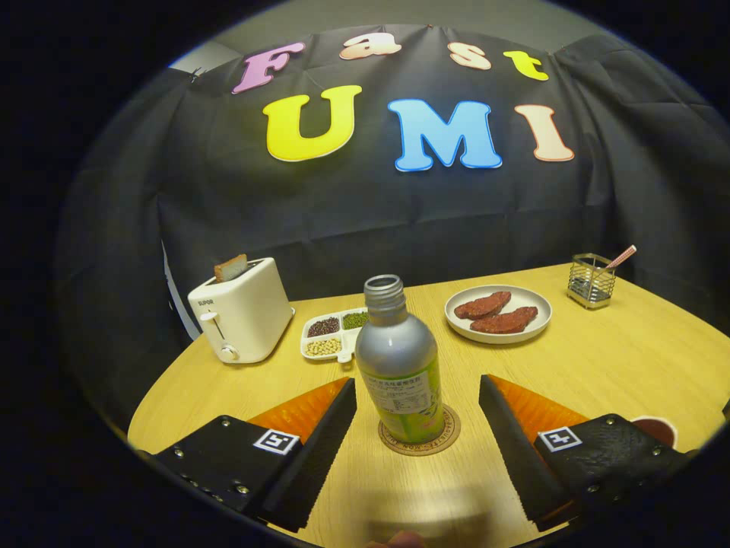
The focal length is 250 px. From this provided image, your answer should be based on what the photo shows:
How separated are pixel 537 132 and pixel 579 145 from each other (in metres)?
0.194

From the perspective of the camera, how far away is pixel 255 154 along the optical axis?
0.571 metres

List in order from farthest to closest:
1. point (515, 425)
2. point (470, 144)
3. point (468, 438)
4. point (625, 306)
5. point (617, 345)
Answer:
point (470, 144) → point (625, 306) → point (617, 345) → point (468, 438) → point (515, 425)

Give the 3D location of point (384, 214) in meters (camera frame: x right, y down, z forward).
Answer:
(0.045, -0.176, 0.623)

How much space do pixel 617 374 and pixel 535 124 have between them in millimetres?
818

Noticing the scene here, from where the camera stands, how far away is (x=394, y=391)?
15.0 cm

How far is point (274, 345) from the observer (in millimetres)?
426

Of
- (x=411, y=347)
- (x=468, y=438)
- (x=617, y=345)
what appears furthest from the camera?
(x=617, y=345)

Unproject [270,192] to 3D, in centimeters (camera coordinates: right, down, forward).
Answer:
(-26.4, -24.5, 60.7)

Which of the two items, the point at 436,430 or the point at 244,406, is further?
the point at 244,406

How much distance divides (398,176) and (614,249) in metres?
0.835

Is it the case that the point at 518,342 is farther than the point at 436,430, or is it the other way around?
the point at 518,342

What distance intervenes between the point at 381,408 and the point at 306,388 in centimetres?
17.7

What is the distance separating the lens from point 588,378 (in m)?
0.187

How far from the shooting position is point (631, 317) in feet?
0.815

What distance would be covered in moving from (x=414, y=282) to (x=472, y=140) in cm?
49.8

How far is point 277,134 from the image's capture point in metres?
0.554

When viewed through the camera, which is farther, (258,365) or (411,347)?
(258,365)

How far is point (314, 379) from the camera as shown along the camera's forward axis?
32.2 centimetres

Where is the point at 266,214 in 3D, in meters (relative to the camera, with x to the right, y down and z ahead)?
(-0.273, -0.182, 0.624)

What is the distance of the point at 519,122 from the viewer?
51.7 centimetres

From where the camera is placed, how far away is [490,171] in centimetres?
57.9

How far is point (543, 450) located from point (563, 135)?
0.962 meters
